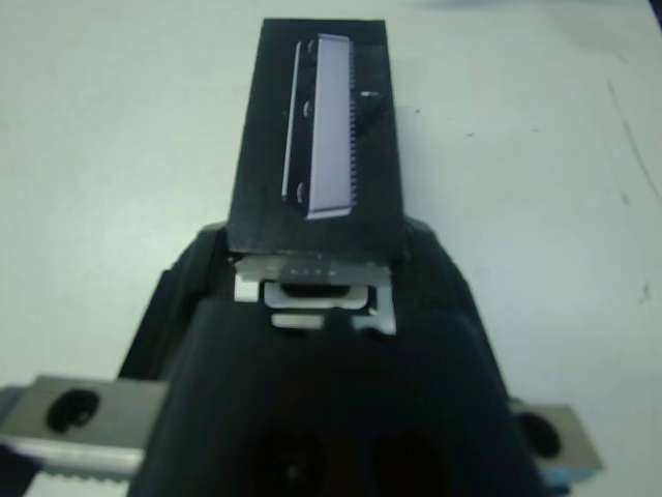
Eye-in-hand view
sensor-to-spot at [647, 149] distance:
16.7 centimeters
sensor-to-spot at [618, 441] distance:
13.0 centimeters
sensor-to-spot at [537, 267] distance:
15.1 centimeters
